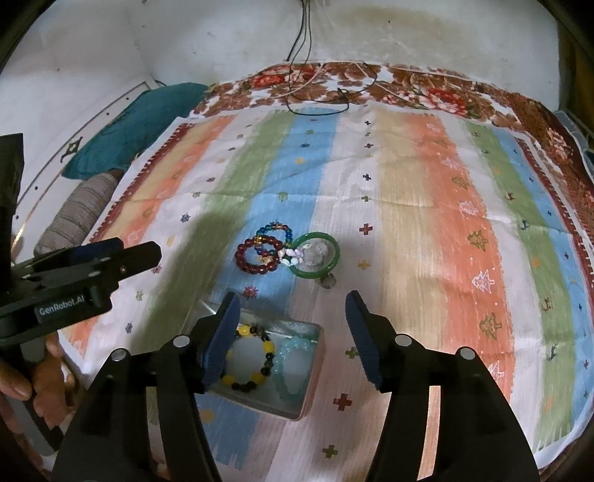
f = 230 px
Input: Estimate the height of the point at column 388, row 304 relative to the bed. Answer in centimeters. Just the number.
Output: 0.0
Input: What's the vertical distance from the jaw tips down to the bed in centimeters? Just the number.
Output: 14.0
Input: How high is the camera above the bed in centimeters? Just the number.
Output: 26.5
